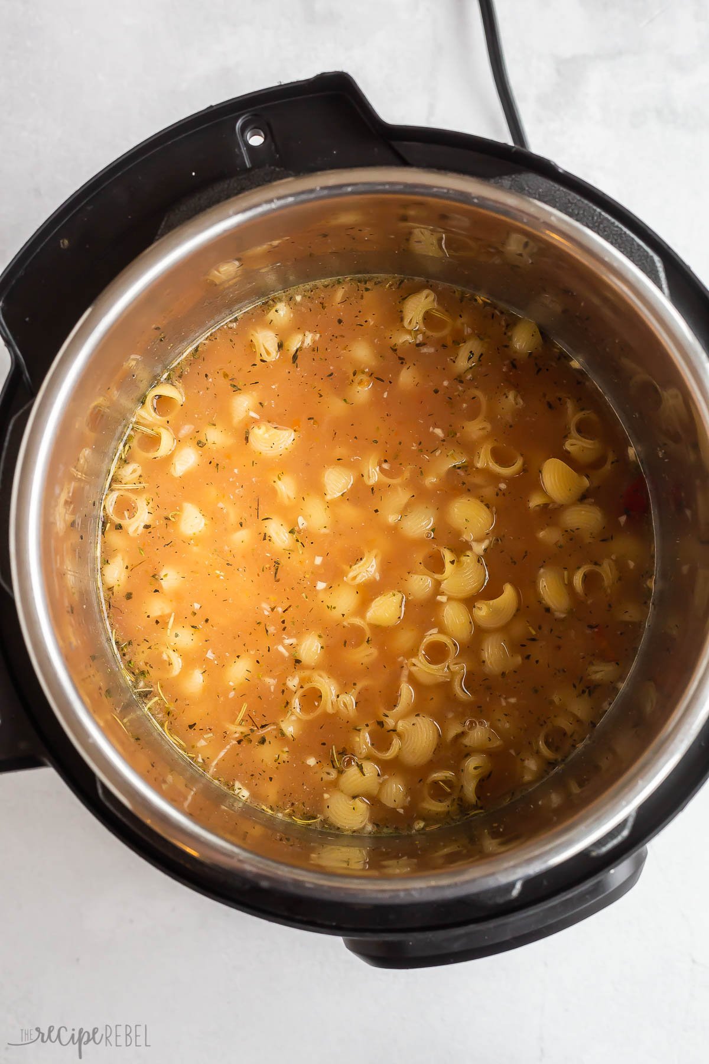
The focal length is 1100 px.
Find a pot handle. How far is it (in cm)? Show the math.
Pixel: (501, 925)
Edge pixels: (367, 963), (637, 880)
Size in pixels = √((637 - 367)² + (963 - 880)²) = 282 px
Physical size ≈ 10.0 cm
Distance from the camera = focal length · physical size / size in pixels = 1100 · 10.0 / 282 = 39.0 cm
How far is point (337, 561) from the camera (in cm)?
43.2
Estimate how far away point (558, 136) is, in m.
0.447
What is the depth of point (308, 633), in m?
0.431
